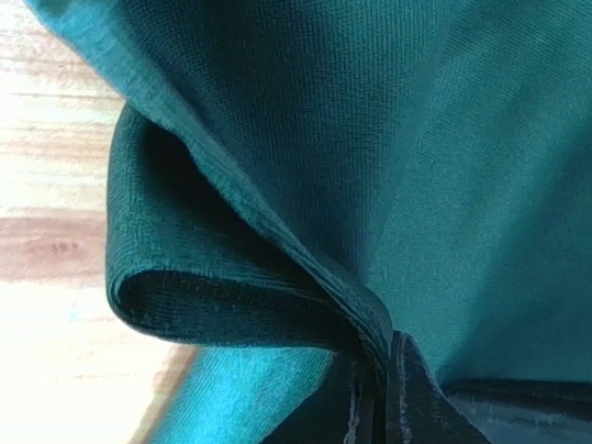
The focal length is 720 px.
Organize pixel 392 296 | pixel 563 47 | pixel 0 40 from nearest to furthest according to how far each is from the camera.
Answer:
1. pixel 0 40
2. pixel 563 47
3. pixel 392 296

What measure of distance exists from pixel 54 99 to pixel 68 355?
0.185ft

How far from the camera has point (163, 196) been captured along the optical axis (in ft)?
0.425

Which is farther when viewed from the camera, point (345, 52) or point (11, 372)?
point (11, 372)

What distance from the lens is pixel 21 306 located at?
148 millimetres

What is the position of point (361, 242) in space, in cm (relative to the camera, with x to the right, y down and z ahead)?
(1.4, 0.4, 15.2)

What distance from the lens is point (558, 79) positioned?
0.149m

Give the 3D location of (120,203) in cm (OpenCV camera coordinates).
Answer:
(-3.0, -0.3, 13.0)

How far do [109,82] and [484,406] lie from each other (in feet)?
0.363

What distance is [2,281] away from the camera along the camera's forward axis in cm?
14.5

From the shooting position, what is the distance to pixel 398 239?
159mm

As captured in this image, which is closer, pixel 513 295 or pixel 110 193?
pixel 110 193

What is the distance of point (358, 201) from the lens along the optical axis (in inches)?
5.80

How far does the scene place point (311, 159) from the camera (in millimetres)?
141

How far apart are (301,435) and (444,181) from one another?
0.266 ft

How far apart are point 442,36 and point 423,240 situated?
47 millimetres

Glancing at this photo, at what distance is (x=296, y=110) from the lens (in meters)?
0.136

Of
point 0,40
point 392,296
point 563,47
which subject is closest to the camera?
point 0,40

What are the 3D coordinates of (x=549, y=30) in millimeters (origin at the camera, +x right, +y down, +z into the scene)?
(52, -39, 143)

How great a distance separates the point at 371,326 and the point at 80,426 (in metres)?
0.077

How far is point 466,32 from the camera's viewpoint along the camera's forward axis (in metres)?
0.138

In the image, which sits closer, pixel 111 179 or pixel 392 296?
pixel 111 179

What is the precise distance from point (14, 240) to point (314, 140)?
0.059 m
